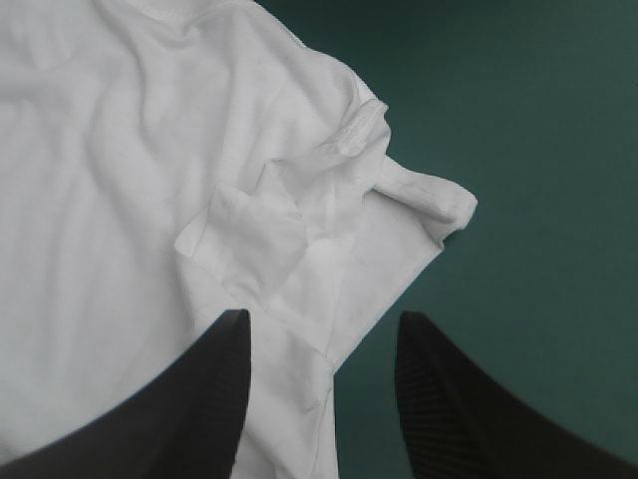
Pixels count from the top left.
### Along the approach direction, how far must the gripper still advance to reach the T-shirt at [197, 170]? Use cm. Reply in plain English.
21.2 cm in the pointing direction.

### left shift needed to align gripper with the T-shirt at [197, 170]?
yes

